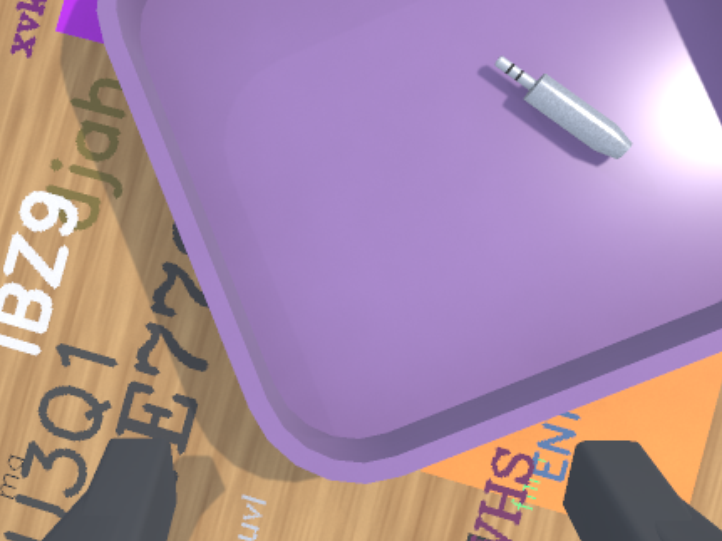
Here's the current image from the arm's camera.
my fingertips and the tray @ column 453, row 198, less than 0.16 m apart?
yep
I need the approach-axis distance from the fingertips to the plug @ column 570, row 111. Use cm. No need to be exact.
The plug @ column 570, row 111: 11 cm.
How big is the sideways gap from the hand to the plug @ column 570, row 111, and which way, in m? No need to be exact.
0.07 m to the right, more or less.
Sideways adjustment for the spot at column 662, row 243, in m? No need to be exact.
It's 0.10 m to the right.
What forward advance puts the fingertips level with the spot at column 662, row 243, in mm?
That'd be 100 mm.
